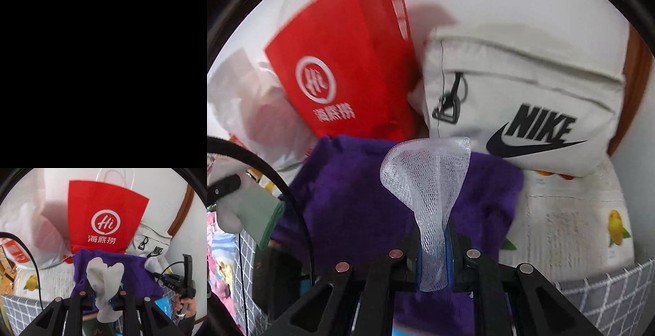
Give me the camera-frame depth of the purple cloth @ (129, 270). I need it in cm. 31.5
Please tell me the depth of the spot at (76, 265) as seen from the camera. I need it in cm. 25.2
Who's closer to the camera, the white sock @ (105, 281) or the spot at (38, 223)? white sock @ (105, 281)
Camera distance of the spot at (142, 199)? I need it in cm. 15.8
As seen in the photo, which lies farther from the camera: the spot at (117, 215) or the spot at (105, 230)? spot at (105, 230)
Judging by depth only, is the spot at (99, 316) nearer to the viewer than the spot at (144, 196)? Yes.
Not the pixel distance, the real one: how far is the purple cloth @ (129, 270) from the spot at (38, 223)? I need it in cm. 34.6
